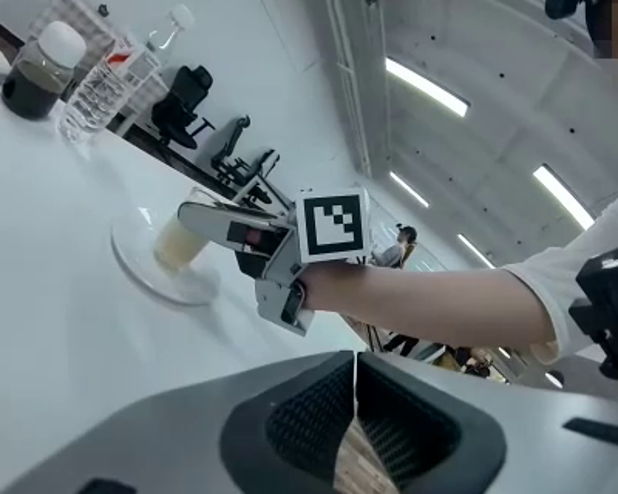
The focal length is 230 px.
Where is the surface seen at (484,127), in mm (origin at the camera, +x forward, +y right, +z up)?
(2542, 2455, 1771)

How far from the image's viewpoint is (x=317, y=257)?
212 millimetres

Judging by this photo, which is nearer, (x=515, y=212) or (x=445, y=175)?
(x=515, y=212)

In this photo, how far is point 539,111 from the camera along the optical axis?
5.316 feet

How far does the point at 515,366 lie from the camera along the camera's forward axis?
3272 mm

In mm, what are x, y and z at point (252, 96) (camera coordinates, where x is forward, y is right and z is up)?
(2959, -850, 2073)

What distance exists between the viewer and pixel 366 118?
12.941ft

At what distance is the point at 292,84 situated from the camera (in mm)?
3154

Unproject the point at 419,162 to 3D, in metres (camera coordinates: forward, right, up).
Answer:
(4.749, 2.467, 1.957)

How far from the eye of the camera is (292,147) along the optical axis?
162.33 inches

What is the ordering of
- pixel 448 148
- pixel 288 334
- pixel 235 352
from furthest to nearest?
pixel 448 148, pixel 288 334, pixel 235 352

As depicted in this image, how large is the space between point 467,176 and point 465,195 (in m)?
0.613

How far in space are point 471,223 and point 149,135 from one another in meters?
6.092

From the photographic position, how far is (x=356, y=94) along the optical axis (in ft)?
11.004

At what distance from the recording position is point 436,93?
6.503 feet

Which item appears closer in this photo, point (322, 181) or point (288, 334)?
point (288, 334)

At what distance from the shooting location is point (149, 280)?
22.4cm

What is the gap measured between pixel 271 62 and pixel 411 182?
3.971 meters

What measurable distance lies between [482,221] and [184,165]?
5654 millimetres

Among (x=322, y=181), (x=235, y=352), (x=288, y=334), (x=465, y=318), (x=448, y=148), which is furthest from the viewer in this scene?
(x=322, y=181)

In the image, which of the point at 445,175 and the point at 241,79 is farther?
the point at 445,175

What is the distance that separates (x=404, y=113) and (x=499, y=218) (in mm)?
2856

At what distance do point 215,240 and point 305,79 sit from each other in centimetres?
393.1
